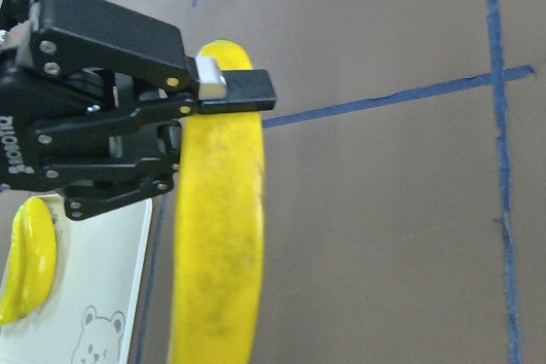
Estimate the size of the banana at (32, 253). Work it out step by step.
Physical span ≈ 17.3 cm
Opposite edges: (17, 318), (44, 203)
Span in pixels = √((44 - 17)² + (318 - 203)²) = 118 px
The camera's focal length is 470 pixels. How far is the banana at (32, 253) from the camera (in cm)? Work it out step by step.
Distance = focal length × physical span / span in pixels = 470 × 17.3 / 118 = 68.9 cm
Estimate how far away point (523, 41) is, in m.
0.360
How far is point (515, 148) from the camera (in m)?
0.342
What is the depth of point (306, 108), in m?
0.483
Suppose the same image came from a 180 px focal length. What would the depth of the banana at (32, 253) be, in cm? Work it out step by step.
Distance = focal length × physical span / span in pixels = 180 × 17.3 / 118 = 26.4 cm
